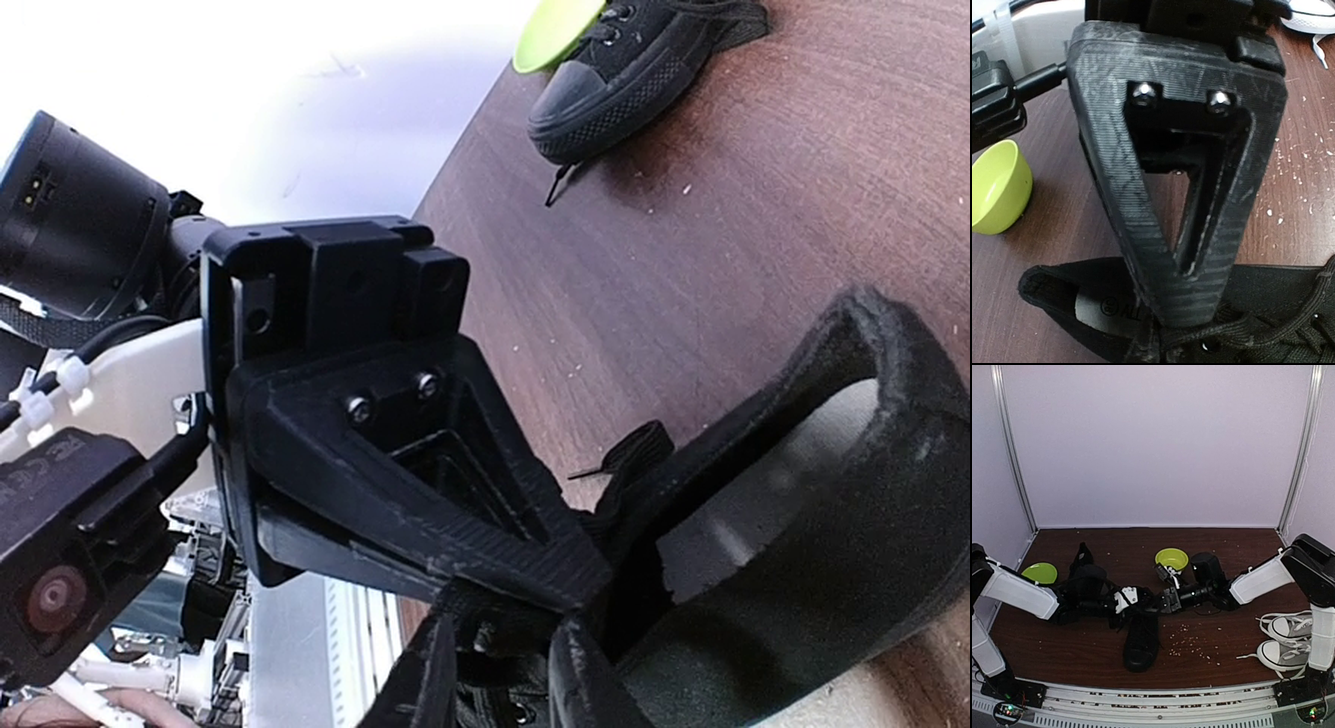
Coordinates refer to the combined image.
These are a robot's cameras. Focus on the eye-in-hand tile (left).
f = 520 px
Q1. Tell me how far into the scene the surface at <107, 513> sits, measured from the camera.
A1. about 2.9 in

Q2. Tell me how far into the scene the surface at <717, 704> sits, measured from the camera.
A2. about 3.6 in

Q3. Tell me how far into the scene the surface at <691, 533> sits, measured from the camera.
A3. about 5.0 in

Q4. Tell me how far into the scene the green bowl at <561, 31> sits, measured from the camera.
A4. about 14.8 in

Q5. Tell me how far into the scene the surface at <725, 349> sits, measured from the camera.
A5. about 6.6 in

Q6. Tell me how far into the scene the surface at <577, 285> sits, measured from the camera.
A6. about 10.1 in

